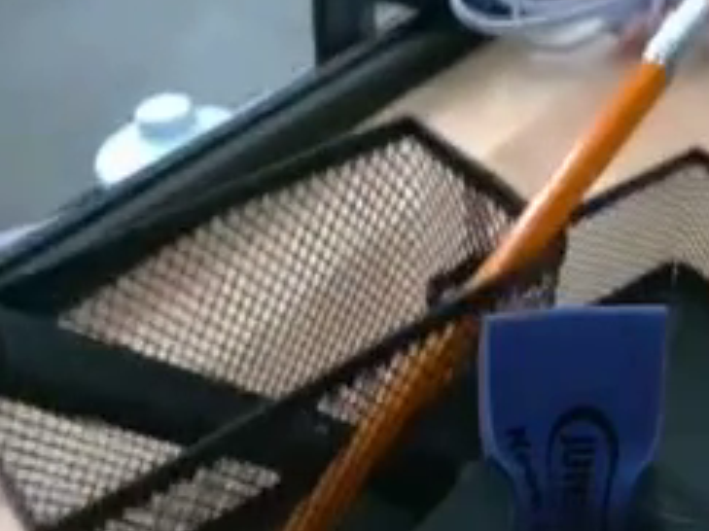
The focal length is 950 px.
[INFO] depth to the spot at pixel 584,16: 40.3 centimeters.
[INFO] more remote of the spot at pixel 620,208 and the spot at pixel 316,118: The spot at pixel 316,118.
[INFO] how much farther the spot at pixel 240,30 is than the spot at pixel 211,138: 182.8 centimeters.
